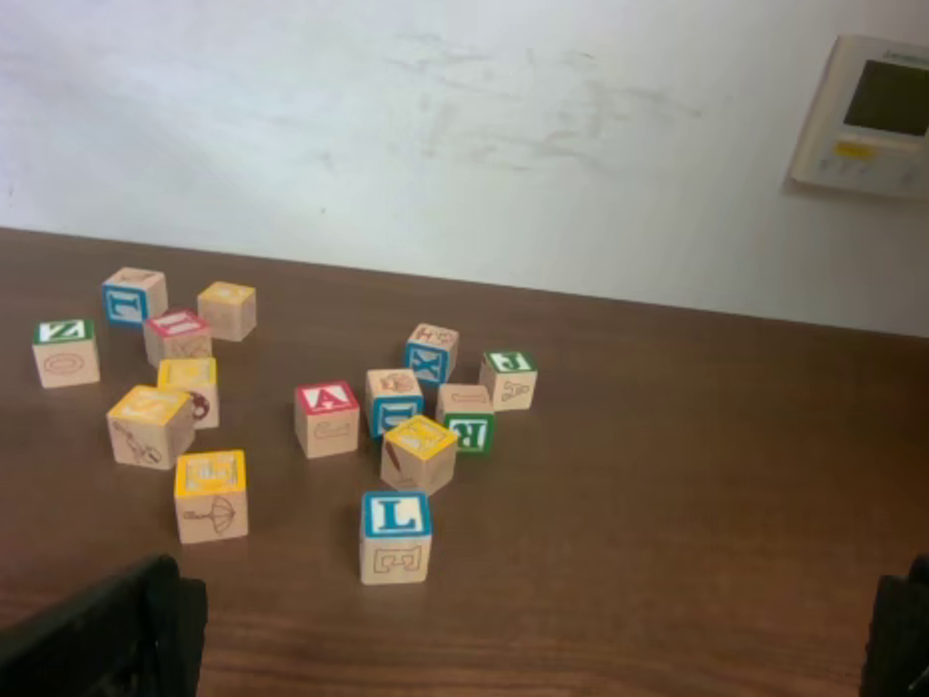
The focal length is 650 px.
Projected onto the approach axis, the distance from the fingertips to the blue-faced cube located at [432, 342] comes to 13.5 inches.
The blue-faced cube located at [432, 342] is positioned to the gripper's left.
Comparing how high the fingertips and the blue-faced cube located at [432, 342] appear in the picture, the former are lower.
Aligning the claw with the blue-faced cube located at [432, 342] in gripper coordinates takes 2.0 inches to the left and 4.2 inches down.
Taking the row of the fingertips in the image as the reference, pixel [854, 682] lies below it.
